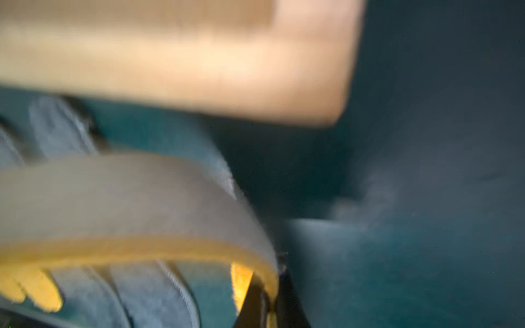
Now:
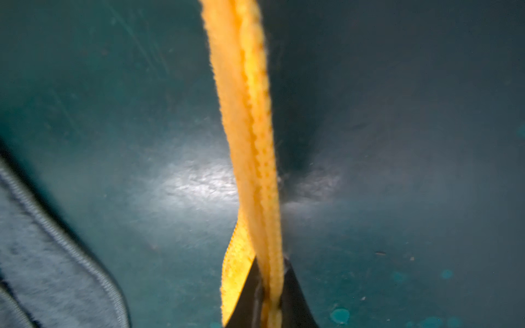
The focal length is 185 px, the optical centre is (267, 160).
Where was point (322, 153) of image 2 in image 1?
[430, 203]
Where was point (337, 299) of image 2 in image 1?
out of view
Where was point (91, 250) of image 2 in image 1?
[175, 265]
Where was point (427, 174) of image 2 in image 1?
out of view
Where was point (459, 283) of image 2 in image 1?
out of view
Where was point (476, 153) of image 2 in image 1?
out of view
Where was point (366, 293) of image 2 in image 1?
out of view
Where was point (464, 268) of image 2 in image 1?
out of view
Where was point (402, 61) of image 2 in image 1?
out of view
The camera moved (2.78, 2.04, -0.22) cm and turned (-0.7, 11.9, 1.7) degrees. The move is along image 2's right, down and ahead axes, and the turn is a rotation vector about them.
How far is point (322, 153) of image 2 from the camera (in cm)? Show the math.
In image 1: (430, 203)
Lens distortion: small
With the camera's turn undone = (430, 203) rotated by (0.7, -11.9, -1.7) degrees = (372, 191)
Parallax in x = 372 − 322 = 50 px
Pixels from centre = 372 − 267 = 105 px
Depth = (focal length × move right − pixels from centre × move ahead) ÷ parallax = (185 × 2.78 − 105 × (-0.22)) ÷ 50 = (514.3 − (-23.1)) ÷ 50 = 537.4 ÷ 50 = 10.7 cm
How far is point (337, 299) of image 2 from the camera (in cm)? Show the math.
In image 1: out of view, so can't triangulate
Depth by eye ≈ 14.9 cm
